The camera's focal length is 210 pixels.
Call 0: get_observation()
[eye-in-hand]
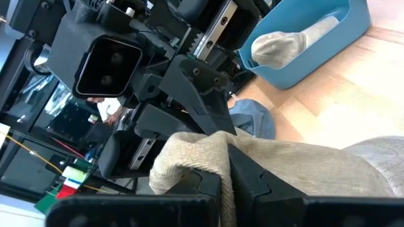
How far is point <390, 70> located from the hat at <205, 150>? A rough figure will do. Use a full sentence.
Going straight from point <390, 70> to the hat at <205, 150> covers 44 cm.

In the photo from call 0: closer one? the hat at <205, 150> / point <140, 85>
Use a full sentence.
Between the hat at <205, 150> and point <140, 85>, the one that comes first in depth is the hat at <205, 150>.

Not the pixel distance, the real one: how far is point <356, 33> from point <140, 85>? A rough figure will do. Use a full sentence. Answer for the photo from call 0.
Going straight from point <356, 33> to point <140, 85> covers 48 cm.

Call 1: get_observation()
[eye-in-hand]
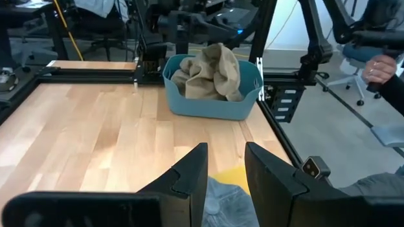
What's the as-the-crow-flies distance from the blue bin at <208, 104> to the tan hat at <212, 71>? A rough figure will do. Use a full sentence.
The distance of the blue bin at <208, 104> from the tan hat at <212, 71> is about 9 cm.

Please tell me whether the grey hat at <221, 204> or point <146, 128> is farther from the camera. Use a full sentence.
Between the grey hat at <221, 204> and point <146, 128>, the object deeper in the scene is point <146, 128>.

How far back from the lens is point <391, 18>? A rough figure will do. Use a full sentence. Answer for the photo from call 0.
Point <391, 18> is at a depth of 41 cm.

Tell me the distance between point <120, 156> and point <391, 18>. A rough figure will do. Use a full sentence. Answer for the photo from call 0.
Point <391, 18> lies at a distance from point <120, 156> of about 55 cm.

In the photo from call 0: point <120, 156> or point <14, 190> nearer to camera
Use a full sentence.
Of point <120, 156> and point <14, 190>, the camera is closer to point <120, 156>.

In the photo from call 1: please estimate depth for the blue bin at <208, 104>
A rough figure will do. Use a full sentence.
The blue bin at <208, 104> is at a depth of 57 cm.

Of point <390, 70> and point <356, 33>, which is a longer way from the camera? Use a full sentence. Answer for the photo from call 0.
Looking at point <390, 70> and point <356, 33>, the one further back is point <356, 33>.

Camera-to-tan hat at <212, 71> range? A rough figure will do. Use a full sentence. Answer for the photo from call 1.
Seen from the camera, the tan hat at <212, 71> lies at a depth of 58 cm.

